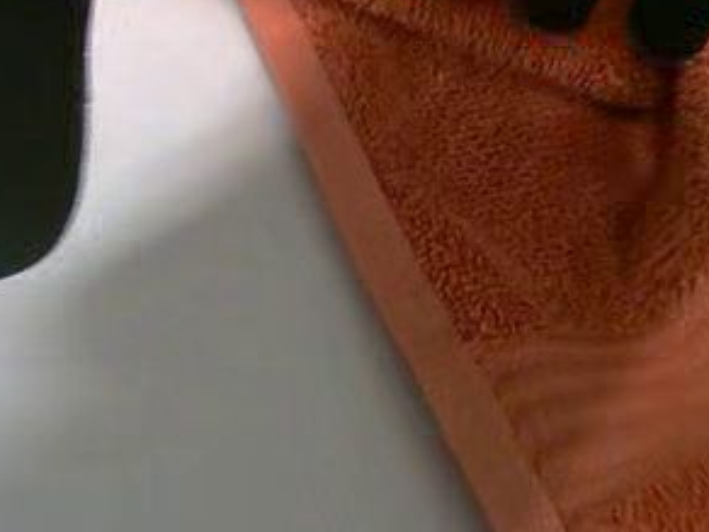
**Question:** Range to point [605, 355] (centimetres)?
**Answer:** 18.0

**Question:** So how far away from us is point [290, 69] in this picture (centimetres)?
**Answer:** 19.6

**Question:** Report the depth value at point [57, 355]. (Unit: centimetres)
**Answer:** 17.8

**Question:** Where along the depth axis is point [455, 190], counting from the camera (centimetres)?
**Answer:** 18.9

